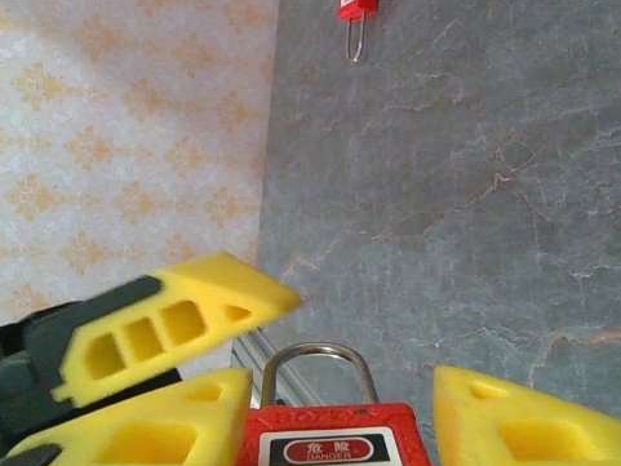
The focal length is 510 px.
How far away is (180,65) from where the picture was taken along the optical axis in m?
0.698

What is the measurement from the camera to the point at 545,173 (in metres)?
0.257

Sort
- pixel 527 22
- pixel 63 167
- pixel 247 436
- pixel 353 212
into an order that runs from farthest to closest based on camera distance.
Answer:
pixel 63 167
pixel 353 212
pixel 527 22
pixel 247 436

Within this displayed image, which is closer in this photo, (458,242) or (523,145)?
(523,145)

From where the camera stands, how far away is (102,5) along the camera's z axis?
0.647 meters

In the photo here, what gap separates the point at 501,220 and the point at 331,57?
11.41 inches

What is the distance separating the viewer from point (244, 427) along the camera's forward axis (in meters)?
0.086

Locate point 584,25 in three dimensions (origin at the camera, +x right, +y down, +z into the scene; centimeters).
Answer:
(13.6, -10.3, 23.4)

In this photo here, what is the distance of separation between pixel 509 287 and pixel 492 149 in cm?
8.2

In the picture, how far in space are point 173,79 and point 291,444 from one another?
680 millimetres

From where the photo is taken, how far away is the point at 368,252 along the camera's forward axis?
0.430 metres

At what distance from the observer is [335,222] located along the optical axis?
0.490 meters

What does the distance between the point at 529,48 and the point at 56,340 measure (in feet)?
0.860

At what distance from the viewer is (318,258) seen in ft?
1.719

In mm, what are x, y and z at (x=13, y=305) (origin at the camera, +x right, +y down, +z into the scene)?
(-382, 92, 682)

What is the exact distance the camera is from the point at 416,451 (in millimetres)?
93

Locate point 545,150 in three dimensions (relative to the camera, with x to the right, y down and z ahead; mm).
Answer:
(125, -44, 257)

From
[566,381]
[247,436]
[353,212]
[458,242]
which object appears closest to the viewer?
[247,436]

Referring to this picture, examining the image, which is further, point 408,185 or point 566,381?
point 408,185

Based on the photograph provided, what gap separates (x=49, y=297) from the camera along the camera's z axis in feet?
2.286

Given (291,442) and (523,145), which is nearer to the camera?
(291,442)

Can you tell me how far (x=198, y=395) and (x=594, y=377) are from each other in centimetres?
21.7

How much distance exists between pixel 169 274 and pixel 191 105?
2.029 feet
